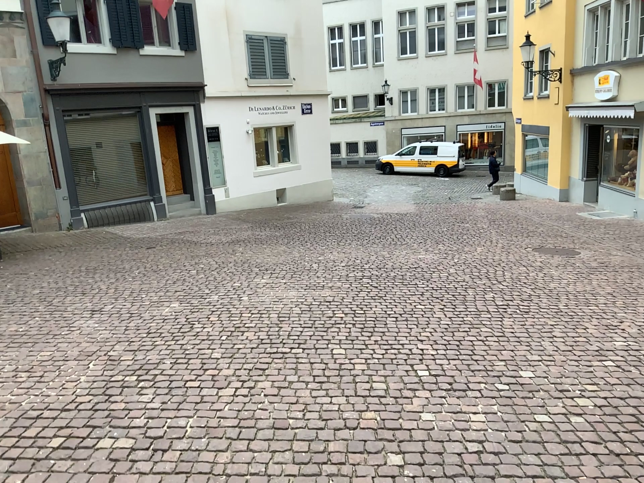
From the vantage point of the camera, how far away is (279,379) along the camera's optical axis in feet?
12.2

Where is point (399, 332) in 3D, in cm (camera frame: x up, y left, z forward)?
(-82, -76, 488)

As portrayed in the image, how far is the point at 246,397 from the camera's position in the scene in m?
3.44

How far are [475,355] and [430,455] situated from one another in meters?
1.65

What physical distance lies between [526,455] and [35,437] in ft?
8.55

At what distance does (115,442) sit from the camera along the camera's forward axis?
113 inches

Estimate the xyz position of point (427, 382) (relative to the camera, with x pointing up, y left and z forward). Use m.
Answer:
(-0.97, -0.76, 3.68)

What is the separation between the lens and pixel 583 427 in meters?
3.05

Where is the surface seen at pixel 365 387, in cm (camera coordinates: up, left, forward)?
(-98, -32, 359)

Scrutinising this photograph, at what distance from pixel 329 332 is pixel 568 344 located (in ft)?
6.63

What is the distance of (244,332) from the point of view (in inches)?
190

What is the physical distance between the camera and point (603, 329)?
4.85 m

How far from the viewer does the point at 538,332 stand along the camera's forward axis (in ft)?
15.9

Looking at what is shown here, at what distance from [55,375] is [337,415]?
206 cm

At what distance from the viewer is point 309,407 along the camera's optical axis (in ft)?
10.8

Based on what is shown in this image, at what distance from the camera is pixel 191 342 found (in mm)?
4543
